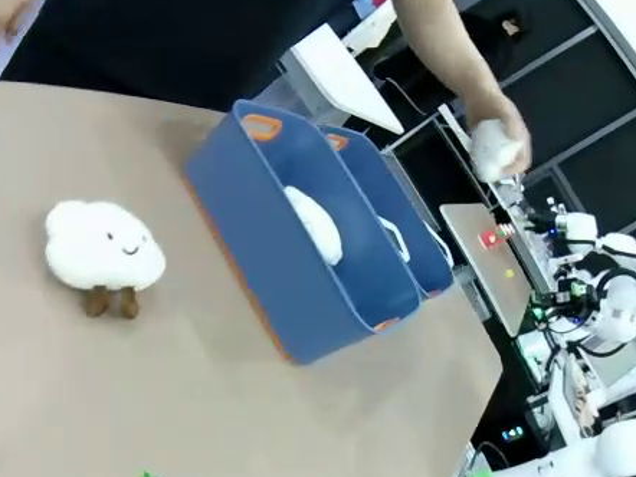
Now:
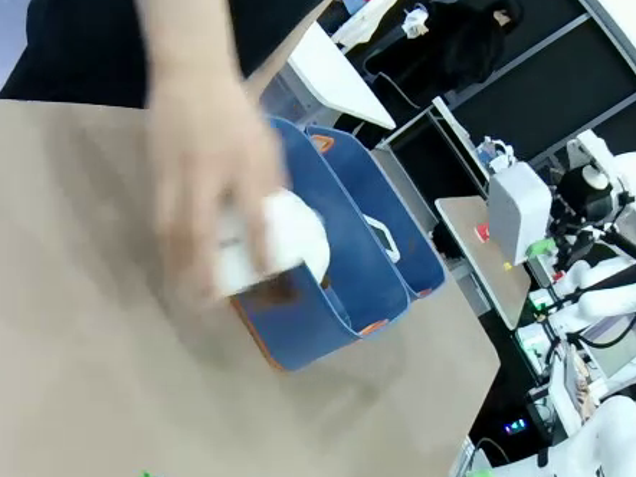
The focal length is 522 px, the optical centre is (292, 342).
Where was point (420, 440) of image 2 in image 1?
[426, 441]
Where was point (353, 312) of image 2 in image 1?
[365, 309]
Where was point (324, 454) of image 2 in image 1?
[334, 451]
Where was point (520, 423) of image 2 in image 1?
[517, 430]
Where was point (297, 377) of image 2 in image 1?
[308, 372]
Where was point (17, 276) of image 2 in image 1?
[35, 260]
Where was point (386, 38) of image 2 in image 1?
[394, 45]
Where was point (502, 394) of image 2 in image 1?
[501, 402]
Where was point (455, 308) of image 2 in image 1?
[461, 312]
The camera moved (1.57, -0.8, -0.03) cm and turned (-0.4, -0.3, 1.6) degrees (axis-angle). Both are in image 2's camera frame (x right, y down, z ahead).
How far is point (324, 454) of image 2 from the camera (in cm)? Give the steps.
Match in image 1: (334, 451)
Lens distortion: small
Corrected for the turn = (334, 451) rotated by (0.4, 0.3, -1.6) degrees = (340, 446)
Parallax in x = 340 − 324 = 16 px
Pixels from centre = 340 − 292 = 48 px
Depth = (focal length × move right − pixels from centre × move ahead) ÷ parallax = (522 × 1.57 − 48 × (-0.03)) ÷ 16 = (819.54 − (-1.44)) ÷ 16 = 820.98 ÷ 16 = 51.3 cm
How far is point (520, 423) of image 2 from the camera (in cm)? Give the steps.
Match in image 1: (517, 430)
Lens distortion: too large to triangulate
Depth ≈ 231.5 cm
